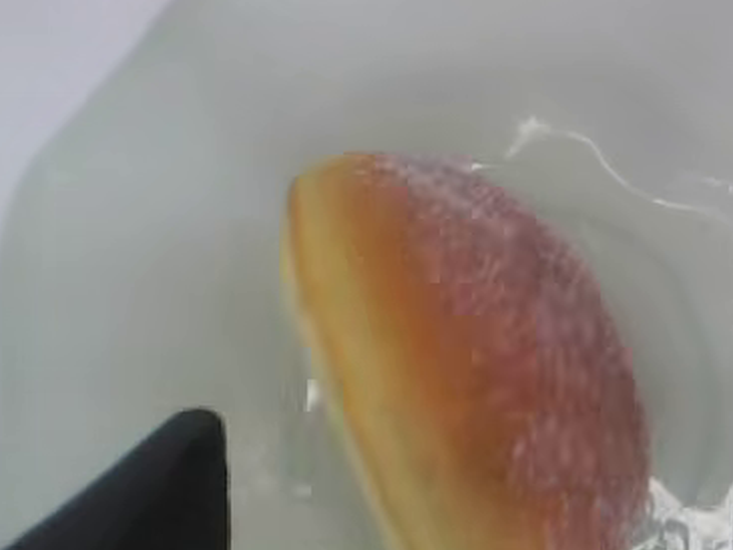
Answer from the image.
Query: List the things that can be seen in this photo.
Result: Bread-like item, pale shiny surface, dark gripper tip, crinkled shiny patch
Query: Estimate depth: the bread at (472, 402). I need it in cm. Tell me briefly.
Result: 15cm or so.
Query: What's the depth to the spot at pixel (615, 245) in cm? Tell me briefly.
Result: I'd estimate 24cm.
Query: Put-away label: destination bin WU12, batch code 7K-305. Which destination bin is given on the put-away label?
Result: The destination bin is WU12.
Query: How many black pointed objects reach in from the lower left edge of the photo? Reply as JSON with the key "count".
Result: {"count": 1}
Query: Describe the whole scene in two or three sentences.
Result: A blurry close-up shows a rounded, bread-like item with a golden side and a reddish-brown, powdery-looking side, resting on a pale, shiny surface. A dark tip, likely part of the gripper, pokes in at the lower left. Bright glints show on the right, with a crinkled shiny patch at the lower right.
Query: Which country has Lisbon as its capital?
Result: Portugal
